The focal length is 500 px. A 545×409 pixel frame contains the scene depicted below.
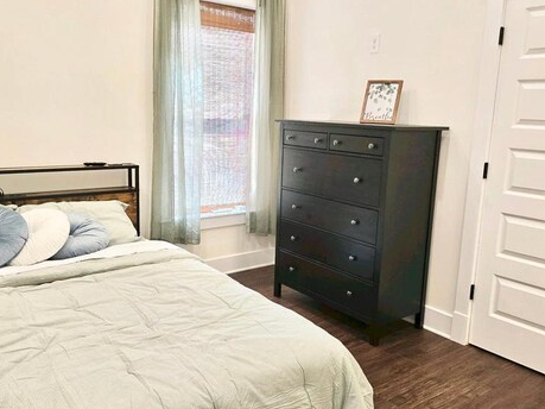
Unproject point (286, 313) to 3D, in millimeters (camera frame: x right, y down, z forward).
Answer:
(59, 440, 2011)

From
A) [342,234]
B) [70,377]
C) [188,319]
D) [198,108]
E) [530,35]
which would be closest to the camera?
[70,377]

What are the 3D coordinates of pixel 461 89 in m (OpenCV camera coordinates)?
(1.13, -0.68, 2.91)

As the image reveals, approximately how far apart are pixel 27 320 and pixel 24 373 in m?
0.41

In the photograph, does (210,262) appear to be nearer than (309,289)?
No

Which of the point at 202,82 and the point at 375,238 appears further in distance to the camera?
the point at 202,82

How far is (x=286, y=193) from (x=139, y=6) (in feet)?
5.29

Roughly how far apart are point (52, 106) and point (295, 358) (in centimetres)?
237

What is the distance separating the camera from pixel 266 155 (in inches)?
163

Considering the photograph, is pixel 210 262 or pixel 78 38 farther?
pixel 210 262

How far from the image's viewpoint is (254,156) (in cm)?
412

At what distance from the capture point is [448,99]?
2.99 m

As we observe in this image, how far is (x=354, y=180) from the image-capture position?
297 centimetres

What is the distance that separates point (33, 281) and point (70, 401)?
1.06 meters

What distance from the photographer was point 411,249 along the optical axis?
120 inches

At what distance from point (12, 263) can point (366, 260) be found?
6.21ft

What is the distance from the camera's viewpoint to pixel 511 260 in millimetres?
2748

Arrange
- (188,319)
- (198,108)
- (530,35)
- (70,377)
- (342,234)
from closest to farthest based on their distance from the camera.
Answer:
(70,377) → (188,319) → (530,35) → (342,234) → (198,108)

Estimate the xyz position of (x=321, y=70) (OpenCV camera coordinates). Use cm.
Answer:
(39, -105, 390)

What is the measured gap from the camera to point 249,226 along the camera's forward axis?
4.21 meters

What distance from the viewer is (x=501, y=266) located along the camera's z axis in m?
2.79

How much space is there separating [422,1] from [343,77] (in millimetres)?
813

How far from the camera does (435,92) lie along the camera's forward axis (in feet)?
10.0
